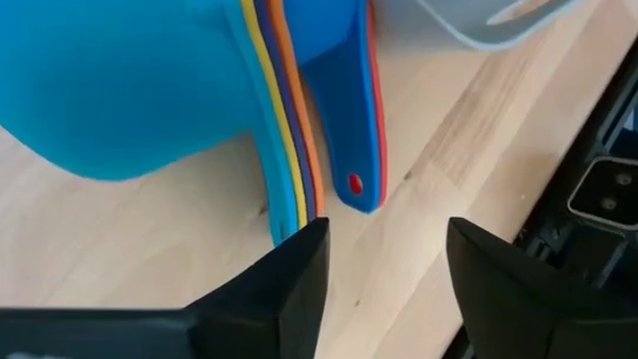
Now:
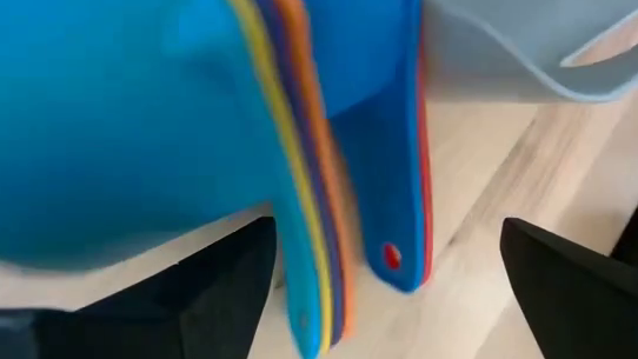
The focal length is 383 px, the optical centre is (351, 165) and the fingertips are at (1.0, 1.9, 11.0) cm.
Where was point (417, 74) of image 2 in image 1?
[367, 31]
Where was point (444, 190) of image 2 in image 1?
[401, 131]
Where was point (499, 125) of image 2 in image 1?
[450, 75]
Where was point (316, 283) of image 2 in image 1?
[293, 201]
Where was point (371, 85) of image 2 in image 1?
[330, 39]
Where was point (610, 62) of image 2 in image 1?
[527, 14]
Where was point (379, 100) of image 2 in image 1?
[337, 51]
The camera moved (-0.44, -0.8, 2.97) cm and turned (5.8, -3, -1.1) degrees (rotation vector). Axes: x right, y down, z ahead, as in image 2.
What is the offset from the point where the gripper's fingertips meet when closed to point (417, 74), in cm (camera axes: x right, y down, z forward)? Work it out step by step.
Match in image 1: (367, 31)
Lens distortion: small
Corrected for the turn = (367, 31) rotated by (-5.8, 3, 1.1) degrees = (389, 73)
Parallax in x = 389 - 417 = -28 px
Pixels from centre = 389 - 351 = 38 px
Depth = (focal length · move right - pixels from centre · move ahead) / parallax = (383 · (-0.44) - 38 · 2.97) / (-28) = (-168.52 - 112.86) / (-28) = -281.38 / (-28) = 10.0 cm
Right of the camera = (x - centre x) · depth / focal length = (417 - 351) · 10.0 / 383 = 1.7 cm
Down from the camera = (y - centre y) · depth / focal length = (74 - 165) · 10.0 / 383 = -2.4 cm
From the fingertips = (right, down, depth) - fingertips = (1.7, -2.4, 10.0) - (1.0, 1.9, 11.0) = (0.7, -4.3, -1.0) cm
Would the fingertips close on that exact spot? no
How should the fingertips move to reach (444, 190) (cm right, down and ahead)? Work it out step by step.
Match in image 1: (401, 131)
Lens distortion: small
Corrected for the turn = (401, 131) rotated by (-5.8, 3, 1.1) degrees = (422, 171)
Parallax in x = 422 - 444 = -22 px
Pixels from centre = 422 - 351 = 71 px
Depth = (focal length · move right - pixels from centre · move ahead) / parallax = (383 · (-0.44) - 71 · 2.97) / (-22) = (-168.52 - 210.87) / (-22) = -379.39 / (-22) = 17.2 cm
Right of the camera = (x - centre x) · depth / focal length = (444 - 351) · 17.2 / 383 = 4.2 cm
Down from the camera = (y - centre y) · depth / focal length = (190 - 165) · 17.2 / 383 = 1.1 cm
From the fingertips = (right, down, depth) - fingertips = (4.2, 1.1, 17.2) - (1.0, 1.9, 11.0) = (3.2, -0.8, 6.2) cm
Would the fingertips close on that exact spot? no
